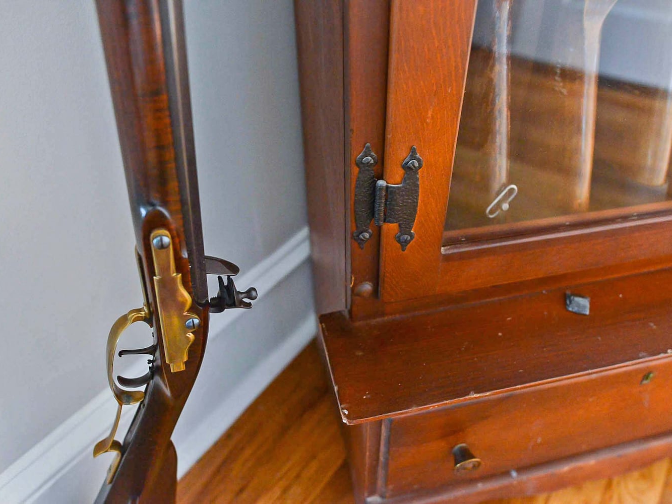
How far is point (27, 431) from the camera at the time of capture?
675 millimetres

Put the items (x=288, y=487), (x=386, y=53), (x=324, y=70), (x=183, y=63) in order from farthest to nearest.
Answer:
1. (x=288, y=487)
2. (x=324, y=70)
3. (x=386, y=53)
4. (x=183, y=63)

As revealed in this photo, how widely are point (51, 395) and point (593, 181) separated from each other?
646 mm

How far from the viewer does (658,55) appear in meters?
0.59

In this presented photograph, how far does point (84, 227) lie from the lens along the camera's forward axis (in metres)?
0.64

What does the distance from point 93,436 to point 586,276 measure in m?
0.64

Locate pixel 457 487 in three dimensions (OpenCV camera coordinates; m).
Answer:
(0.16, 0.31, 0.78)

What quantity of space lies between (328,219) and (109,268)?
0.85 ft

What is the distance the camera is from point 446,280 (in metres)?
0.63

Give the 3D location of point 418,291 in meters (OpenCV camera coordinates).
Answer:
(0.09, 0.04, 0.63)

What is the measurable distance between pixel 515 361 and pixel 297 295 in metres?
0.49

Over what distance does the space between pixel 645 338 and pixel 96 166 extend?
2.05ft

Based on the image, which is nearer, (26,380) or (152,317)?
(152,317)

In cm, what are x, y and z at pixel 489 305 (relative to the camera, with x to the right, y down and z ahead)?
(18, 6, 71)

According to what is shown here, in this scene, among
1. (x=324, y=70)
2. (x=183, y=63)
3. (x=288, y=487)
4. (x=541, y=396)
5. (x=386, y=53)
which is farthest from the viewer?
(x=288, y=487)

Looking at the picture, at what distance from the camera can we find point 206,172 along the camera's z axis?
0.76m

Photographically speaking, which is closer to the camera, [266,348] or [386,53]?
[386,53]

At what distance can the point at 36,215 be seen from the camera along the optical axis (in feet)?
1.93

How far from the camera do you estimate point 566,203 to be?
63 cm

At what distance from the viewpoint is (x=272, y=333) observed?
103cm

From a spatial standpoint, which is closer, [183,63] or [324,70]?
[183,63]

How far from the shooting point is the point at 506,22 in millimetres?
508

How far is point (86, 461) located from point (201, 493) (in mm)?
195
